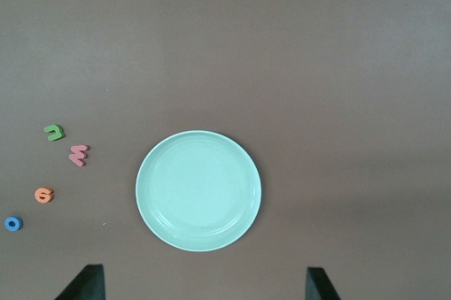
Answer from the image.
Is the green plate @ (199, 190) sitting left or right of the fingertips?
left
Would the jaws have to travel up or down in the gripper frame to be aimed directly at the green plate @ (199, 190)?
down
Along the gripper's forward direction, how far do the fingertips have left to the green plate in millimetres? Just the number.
394
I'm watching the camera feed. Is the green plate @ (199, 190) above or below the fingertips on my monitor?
above
